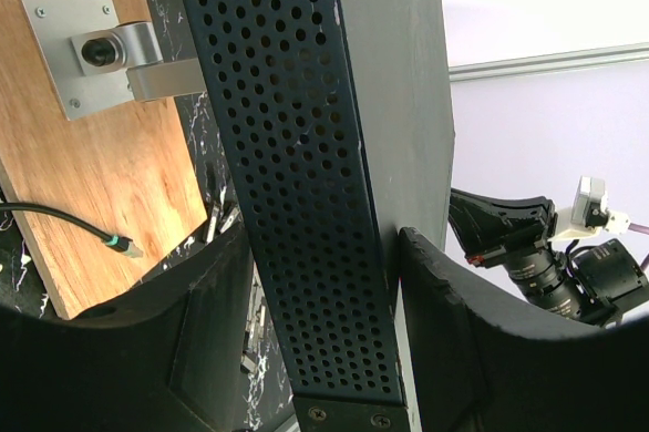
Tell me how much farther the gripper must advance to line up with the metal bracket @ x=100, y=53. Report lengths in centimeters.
22.7 cm ahead.
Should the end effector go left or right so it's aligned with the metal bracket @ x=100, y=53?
That's left.
